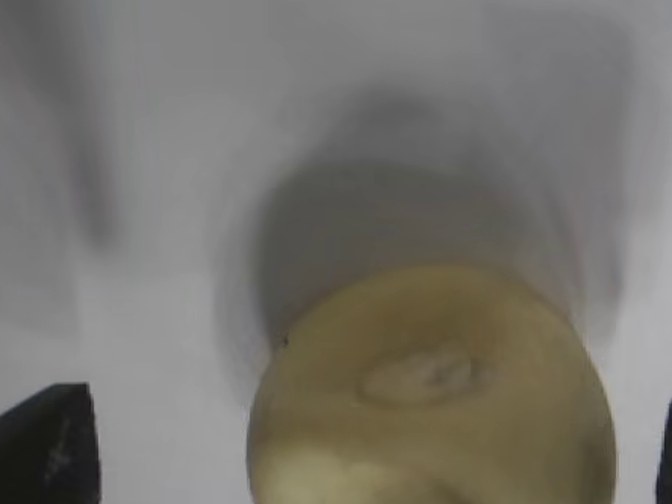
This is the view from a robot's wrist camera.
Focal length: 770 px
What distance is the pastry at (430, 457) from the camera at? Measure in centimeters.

Approx. 11.5 cm.

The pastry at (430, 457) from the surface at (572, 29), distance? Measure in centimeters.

Approx. 6.9 cm.

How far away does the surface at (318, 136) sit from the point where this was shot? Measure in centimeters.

Approx. 13.0 cm.

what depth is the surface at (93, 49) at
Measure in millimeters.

Approx. 127 mm.

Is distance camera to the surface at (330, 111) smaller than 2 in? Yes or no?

No.

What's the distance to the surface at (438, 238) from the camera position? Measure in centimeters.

Approx. 13.7 cm.

